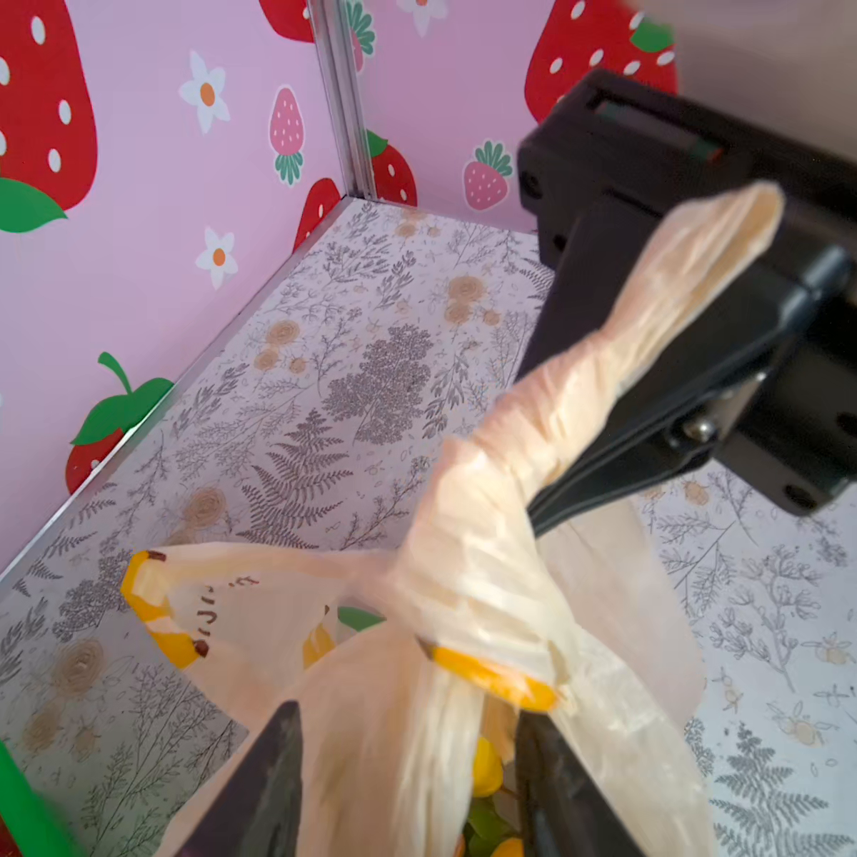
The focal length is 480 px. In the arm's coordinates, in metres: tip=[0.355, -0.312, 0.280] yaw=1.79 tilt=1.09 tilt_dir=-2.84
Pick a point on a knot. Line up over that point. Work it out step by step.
Knot: at (474, 565)
Going straight down, the gripper lands at: (407, 727)
Offset right in the picture: about 0.016 m
Offset up in the picture: about 0.015 m
Picture right, in the arm's axes = (cos(yaw), sin(yaw)) = (cos(1.79), sin(1.79)) = (-0.217, 0.976)
Picture up, in the arm's axes = (-sin(yaw), cos(yaw)) = (-0.976, -0.217)
Move = offset right * picture right + offset up * picture up = 0.016 * (-0.217, 0.976) + 0.015 * (-0.976, -0.217) = (-0.018, 0.012) m
Goal = tip + move = (0.355, -0.312) + (-0.018, 0.012) = (0.337, -0.300) m
Distance to move = sqrt((-0.018)^2 + 0.012^2) = 0.022 m
Lined up before the move (within 0.02 m)? 0.022 >= 0.02, so no
